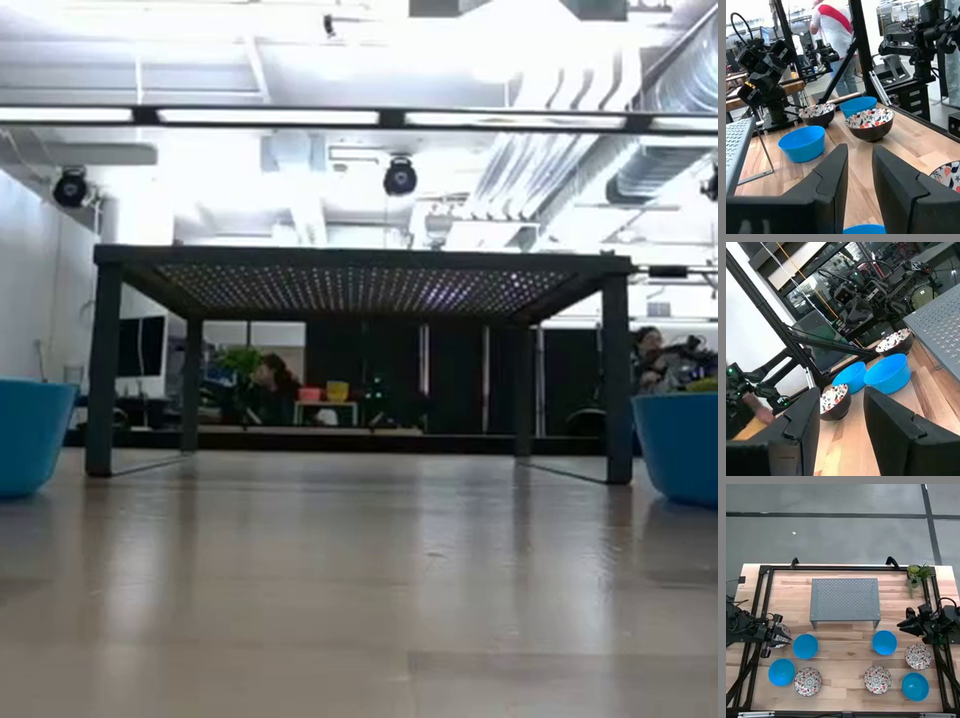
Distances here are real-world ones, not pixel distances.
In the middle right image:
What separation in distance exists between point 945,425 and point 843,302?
0.42 m

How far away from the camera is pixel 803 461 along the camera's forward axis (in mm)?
61

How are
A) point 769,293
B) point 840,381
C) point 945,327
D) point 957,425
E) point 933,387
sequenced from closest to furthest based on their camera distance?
point 945,327 → point 957,425 → point 933,387 → point 840,381 → point 769,293

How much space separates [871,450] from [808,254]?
3.69 meters

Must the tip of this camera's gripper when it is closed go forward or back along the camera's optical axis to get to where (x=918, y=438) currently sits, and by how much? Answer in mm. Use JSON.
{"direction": "back", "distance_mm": 49}

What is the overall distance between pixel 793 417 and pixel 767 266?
4.01 meters

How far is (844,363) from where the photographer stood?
923 millimetres

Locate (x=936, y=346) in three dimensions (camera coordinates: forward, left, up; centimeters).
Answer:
(25.9, -10.9, 1.5)

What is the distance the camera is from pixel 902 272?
773 mm

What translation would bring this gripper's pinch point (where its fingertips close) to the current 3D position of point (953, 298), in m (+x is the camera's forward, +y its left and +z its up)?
(0.262, -0.184, 0.120)

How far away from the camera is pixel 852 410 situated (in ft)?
1.79

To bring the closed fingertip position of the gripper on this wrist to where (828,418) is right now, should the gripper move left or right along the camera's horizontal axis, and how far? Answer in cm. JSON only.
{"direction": "left", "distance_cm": 3.8}

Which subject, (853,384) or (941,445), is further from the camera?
(853,384)

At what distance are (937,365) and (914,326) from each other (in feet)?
0.55

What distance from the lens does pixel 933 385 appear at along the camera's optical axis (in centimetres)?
44.0

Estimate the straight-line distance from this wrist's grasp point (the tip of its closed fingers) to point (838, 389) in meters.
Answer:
0.48

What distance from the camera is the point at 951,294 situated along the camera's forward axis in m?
0.40

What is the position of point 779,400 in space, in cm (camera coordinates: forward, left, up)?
(91.2, 28.1, -18.3)

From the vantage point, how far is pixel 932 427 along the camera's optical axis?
0.07 metres

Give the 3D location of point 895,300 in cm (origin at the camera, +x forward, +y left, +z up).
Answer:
(70.2, -17.0, 18.9)

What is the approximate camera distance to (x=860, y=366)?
0.67 m

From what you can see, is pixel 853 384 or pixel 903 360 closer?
pixel 903 360

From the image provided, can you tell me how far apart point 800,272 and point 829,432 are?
3535 millimetres

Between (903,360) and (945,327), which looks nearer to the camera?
(945,327)

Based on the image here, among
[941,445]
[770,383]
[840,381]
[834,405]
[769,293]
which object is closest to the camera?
[941,445]

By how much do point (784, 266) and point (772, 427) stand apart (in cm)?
392.5

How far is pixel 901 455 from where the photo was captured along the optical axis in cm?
6.8
